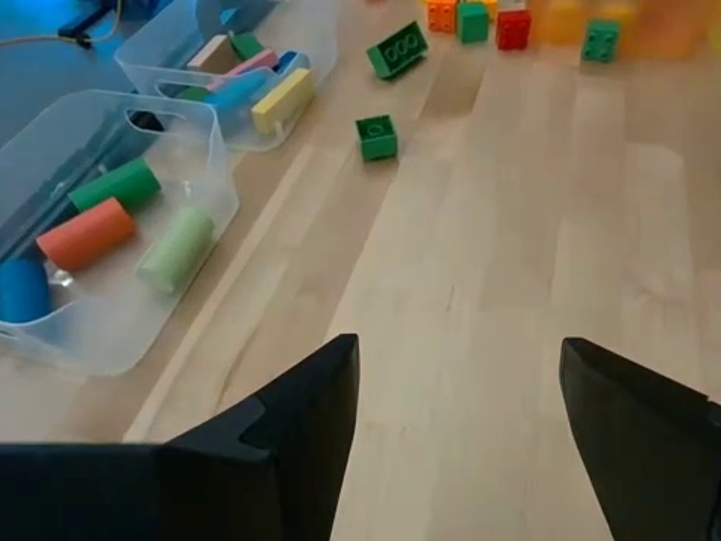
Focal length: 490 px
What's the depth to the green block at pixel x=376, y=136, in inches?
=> 16.6 in
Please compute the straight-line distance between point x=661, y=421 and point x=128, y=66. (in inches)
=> 18.4 in
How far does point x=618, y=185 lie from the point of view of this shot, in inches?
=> 14.9 in
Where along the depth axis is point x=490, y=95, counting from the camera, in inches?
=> 18.6 in
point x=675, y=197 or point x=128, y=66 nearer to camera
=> Point x=675, y=197
